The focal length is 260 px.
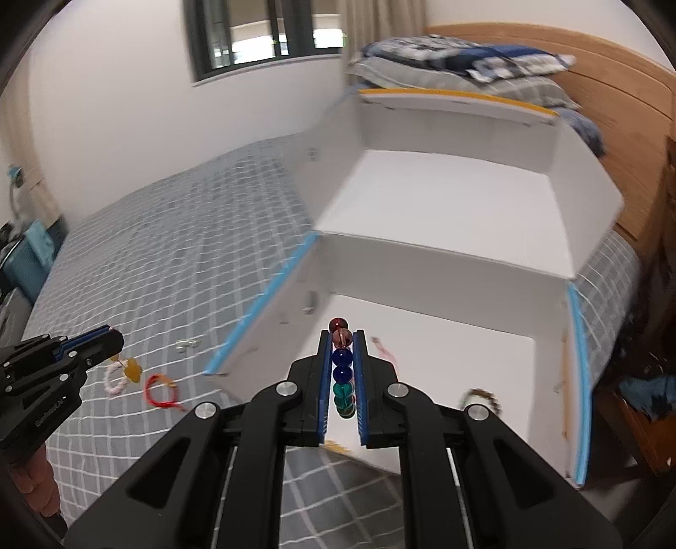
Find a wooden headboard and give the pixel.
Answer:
[612,110]

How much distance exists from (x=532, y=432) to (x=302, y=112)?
1323 mm

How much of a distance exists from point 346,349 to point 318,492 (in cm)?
21.3

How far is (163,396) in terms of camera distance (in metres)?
0.278

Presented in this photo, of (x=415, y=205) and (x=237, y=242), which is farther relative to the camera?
(x=237, y=242)

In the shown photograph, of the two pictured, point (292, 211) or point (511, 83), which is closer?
point (511, 83)

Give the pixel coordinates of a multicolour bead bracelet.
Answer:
[342, 367]

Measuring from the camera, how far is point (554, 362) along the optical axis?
210mm

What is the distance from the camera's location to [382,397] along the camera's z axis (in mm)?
72

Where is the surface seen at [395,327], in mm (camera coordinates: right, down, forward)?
(68, 73, 351)

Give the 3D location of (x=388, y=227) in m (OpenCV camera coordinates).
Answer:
(0.053, -0.058, 0.313)

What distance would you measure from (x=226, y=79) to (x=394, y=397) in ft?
4.161

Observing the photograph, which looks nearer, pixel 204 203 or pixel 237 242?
pixel 237 242

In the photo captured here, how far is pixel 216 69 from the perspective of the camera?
0.769 m

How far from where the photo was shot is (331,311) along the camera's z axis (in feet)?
1.276

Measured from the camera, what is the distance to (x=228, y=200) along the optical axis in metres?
0.770

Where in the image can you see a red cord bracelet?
(158,390)

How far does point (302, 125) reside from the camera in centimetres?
107.1

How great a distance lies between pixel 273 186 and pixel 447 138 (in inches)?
23.75

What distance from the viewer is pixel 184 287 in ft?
1.529
